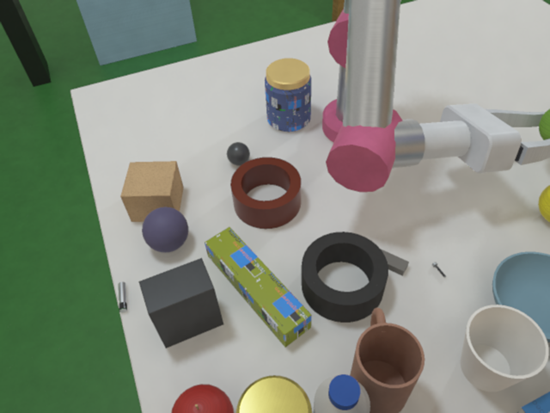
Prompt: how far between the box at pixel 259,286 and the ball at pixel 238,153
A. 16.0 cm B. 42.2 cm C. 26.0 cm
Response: C

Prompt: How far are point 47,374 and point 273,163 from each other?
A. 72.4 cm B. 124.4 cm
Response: B

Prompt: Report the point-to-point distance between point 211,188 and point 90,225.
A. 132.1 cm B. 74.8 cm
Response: A

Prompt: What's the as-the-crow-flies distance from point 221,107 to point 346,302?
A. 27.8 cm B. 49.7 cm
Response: B

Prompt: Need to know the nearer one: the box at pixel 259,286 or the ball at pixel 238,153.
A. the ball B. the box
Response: B

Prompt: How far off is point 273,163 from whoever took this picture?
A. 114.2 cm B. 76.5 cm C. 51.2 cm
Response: B

